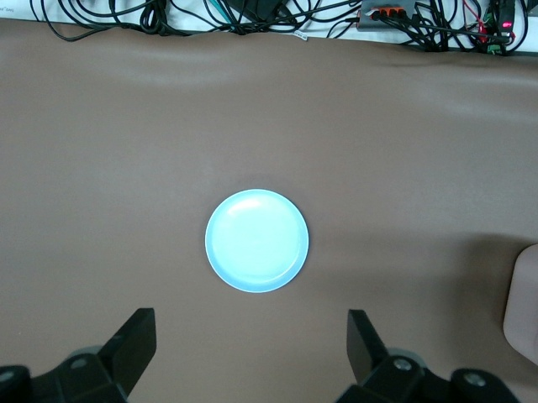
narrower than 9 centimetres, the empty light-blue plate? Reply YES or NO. NO
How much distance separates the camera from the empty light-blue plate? 59.6 centimetres, roughly.
